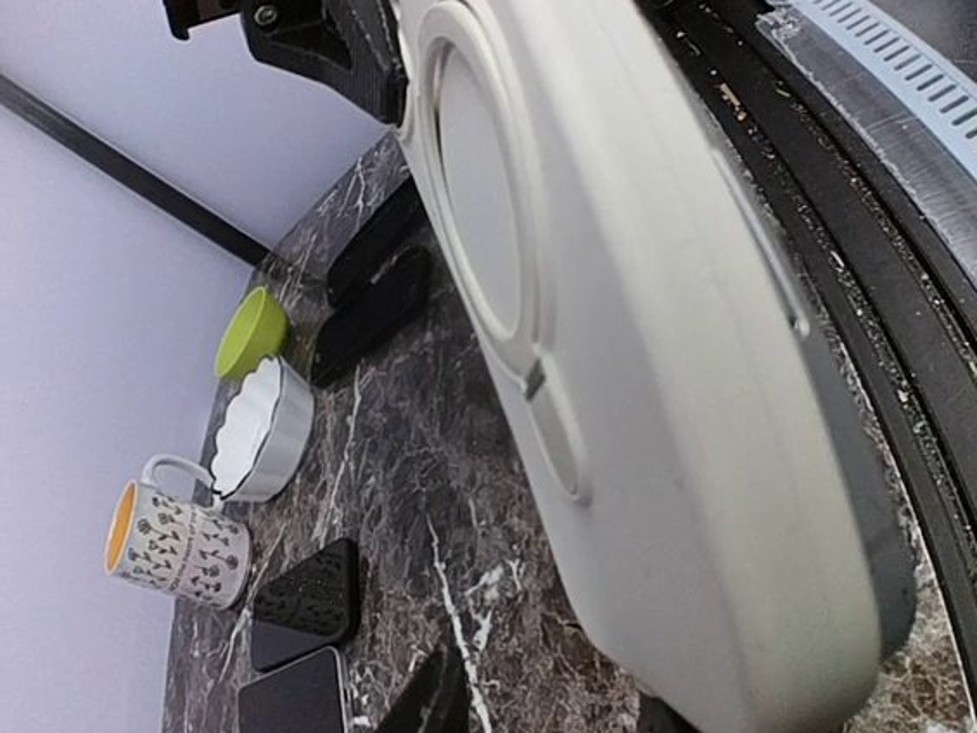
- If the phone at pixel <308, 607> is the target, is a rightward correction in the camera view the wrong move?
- yes
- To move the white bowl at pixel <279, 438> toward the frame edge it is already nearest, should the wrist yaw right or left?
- right
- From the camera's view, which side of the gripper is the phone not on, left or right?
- right
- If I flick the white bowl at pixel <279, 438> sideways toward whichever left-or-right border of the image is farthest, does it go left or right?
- right
